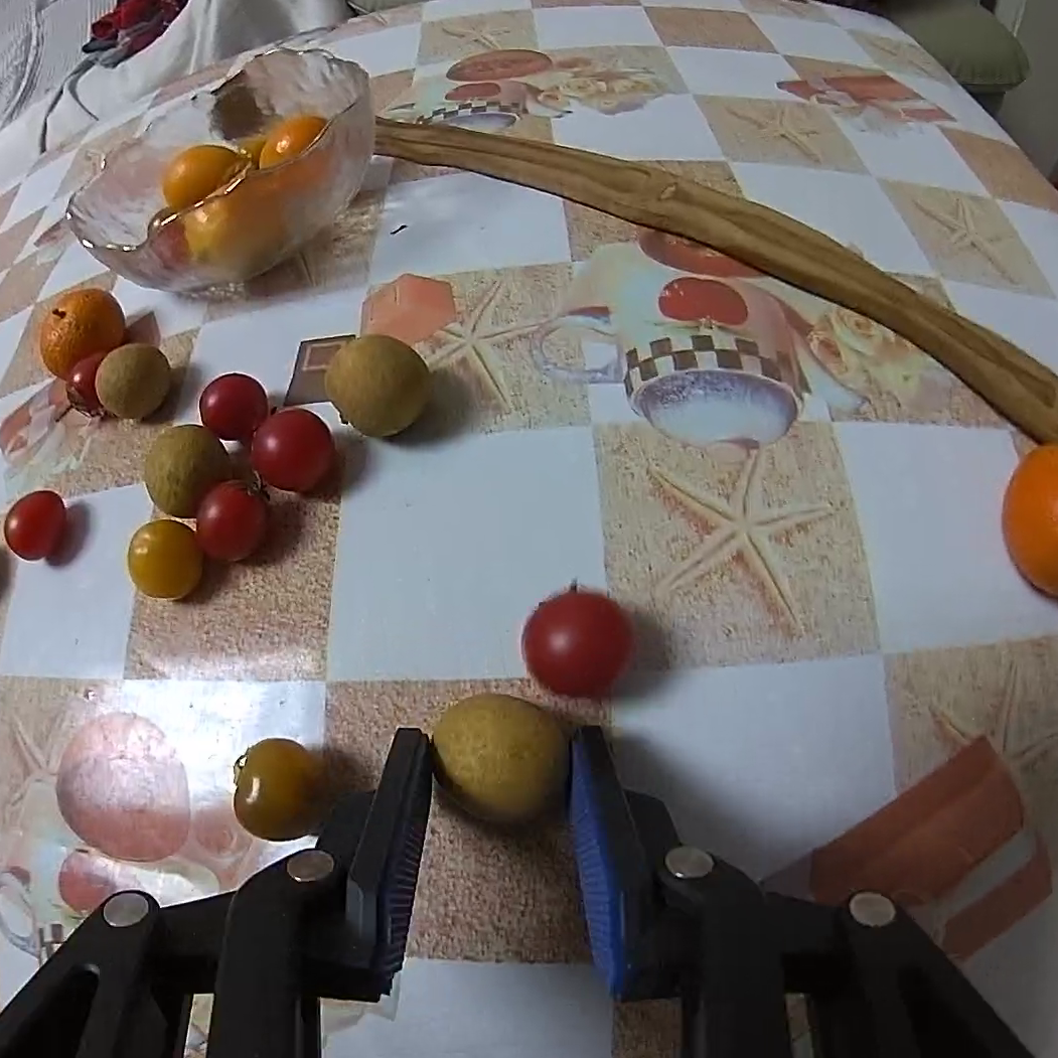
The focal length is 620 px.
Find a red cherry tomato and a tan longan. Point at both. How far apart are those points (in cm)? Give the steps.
Red cherry tomato: at (577, 641), depth: about 11.7 cm
Tan longan: at (501, 757), depth: about 11.2 cm
Gap across the image: about 2.6 cm
Depth gap = 11.7 - 11.2 = 0.5 cm
Straight-line distance = sqrt(gap across the image^2 + depth gap^2) = sqrt(2.6^2 + 0.5^2) = 2.6 cm
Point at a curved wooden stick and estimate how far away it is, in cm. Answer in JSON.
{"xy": [813, 249], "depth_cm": 15.2}
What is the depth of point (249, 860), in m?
0.13
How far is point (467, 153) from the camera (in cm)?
19.1
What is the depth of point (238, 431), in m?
0.16
